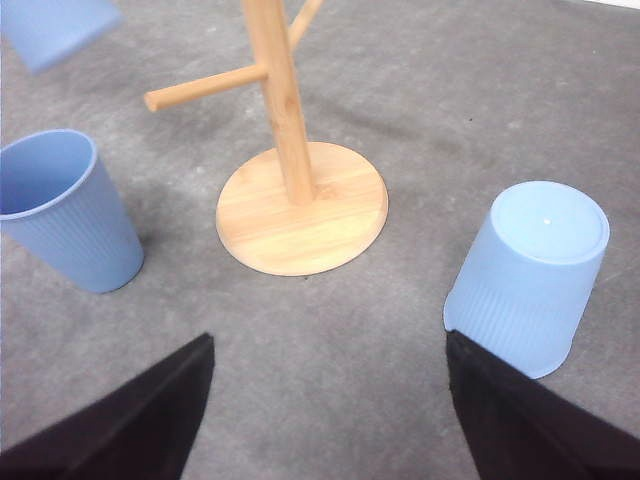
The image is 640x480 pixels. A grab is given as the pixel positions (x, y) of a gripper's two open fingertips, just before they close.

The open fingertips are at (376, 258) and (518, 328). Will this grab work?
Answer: No

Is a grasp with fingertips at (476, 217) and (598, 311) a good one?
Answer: Yes

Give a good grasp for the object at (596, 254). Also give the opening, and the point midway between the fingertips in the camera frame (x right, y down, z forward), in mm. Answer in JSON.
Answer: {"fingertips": [[457, 236], [611, 298]], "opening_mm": 84, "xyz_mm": [112, 15, 253]}

